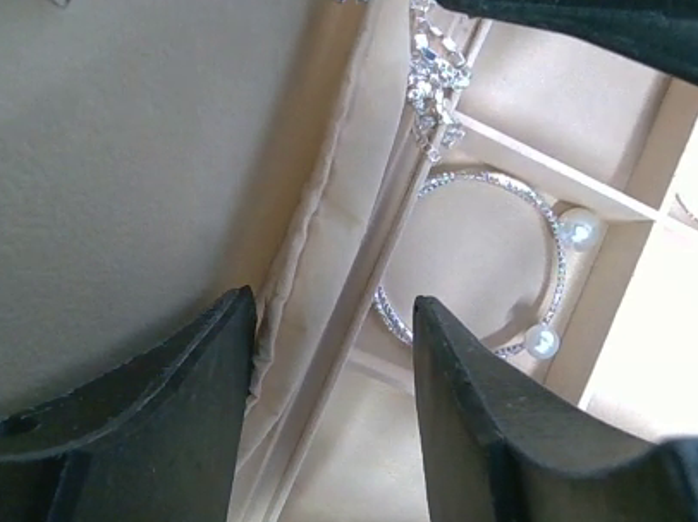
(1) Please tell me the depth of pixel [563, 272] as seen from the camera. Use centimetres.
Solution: Roughly 23.6 centimetres.
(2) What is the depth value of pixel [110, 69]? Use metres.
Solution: Roughly 0.077 metres.
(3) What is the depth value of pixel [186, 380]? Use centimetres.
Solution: Roughly 9.8 centimetres.
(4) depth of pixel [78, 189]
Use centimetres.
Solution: Roughly 8.1 centimetres.
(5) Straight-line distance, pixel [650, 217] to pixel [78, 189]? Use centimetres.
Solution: Roughly 18.5 centimetres.
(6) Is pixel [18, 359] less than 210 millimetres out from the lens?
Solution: Yes.
